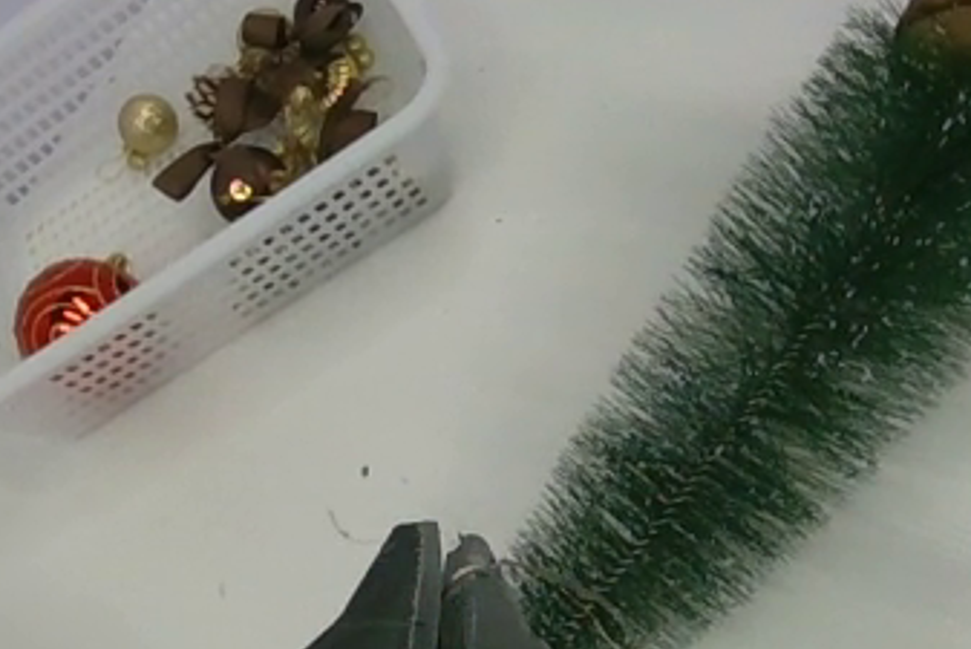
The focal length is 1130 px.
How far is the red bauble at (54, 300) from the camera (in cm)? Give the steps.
Actual span ≈ 7.0 cm
Edges: (14, 324), (124, 260)
Span in pixels = sqrt((124 - 14)^2 + (324 - 260)^2) = 127 px
Distance from the camera = focal length * actual span / span in pixels = 1130 * 7.0 / 127 = 62.3 cm
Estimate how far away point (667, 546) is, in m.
0.476
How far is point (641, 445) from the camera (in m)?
0.505
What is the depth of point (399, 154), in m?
0.561
